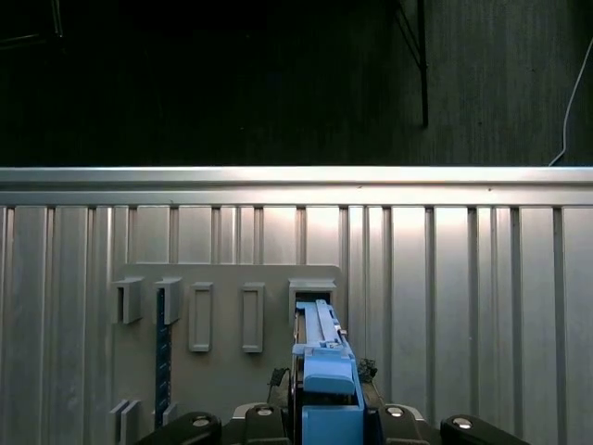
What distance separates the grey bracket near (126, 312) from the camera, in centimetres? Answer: 30.9 centimetres
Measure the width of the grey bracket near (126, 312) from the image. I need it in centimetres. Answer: 2.2 centimetres
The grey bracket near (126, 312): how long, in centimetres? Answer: 3.9 centimetres
